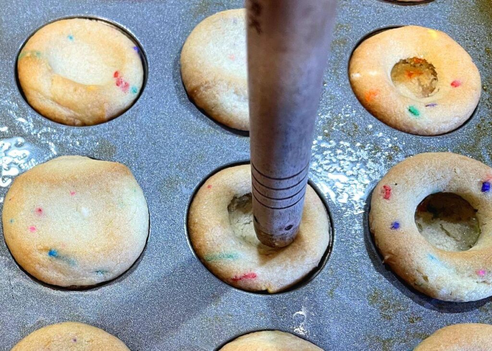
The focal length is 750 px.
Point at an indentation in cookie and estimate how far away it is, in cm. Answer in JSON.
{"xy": [448, 222], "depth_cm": 25.6}
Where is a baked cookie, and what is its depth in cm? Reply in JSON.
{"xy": [241, 240], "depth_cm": 24.8}
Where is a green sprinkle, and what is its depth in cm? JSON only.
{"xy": [221, 256], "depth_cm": 24.0}
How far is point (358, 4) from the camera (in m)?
0.291
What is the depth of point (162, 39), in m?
0.281
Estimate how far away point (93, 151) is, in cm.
25.9
